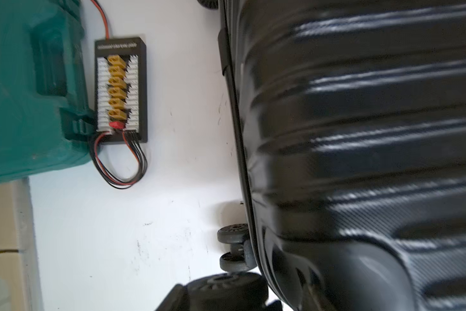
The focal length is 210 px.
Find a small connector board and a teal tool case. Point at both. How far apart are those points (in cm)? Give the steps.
Small connector board: at (120, 53), depth ≈ 30.0 cm
Teal tool case: at (18, 116), depth ≈ 25.9 cm
Gap in the image plane ≈ 13.6 cm
Depth gap = 30.0 - 25.9 = 4.1 cm
Distance = √(gap in the image plane² + depth gap²) = √(13.6² + 4.1²) = 14.2 cm
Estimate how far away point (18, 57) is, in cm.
26.5
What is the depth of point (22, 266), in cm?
31.3
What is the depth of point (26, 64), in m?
0.265
